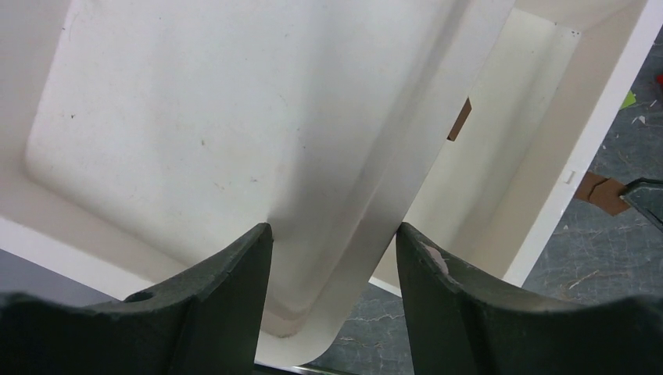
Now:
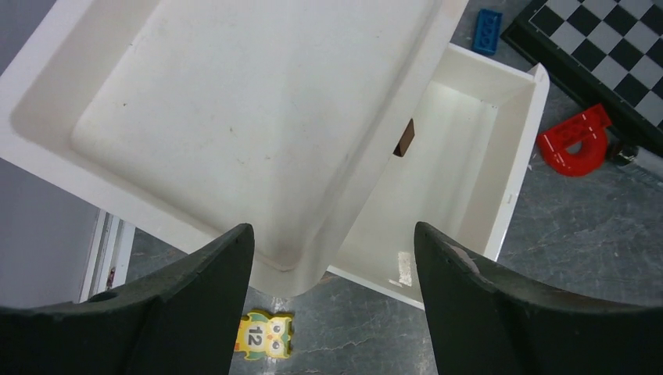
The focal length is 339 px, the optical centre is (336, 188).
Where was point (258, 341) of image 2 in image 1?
hidden
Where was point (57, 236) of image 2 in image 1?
hidden
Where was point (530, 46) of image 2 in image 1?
out of view
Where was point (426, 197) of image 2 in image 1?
[484, 171]
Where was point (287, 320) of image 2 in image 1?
hidden
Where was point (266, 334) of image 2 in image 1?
hidden
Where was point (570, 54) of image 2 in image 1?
out of view
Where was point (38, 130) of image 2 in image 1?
out of view
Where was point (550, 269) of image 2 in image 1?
[646, 254]
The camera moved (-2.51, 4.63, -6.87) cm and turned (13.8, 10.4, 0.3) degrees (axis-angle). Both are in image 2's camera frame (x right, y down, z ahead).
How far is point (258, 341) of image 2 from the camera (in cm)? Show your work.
Match in image 1: hidden, so can't triangulate
Depth ≈ 40.0 cm
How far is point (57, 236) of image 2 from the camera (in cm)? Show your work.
Match in image 1: hidden, so can't triangulate
Depth ≈ 41.5 cm
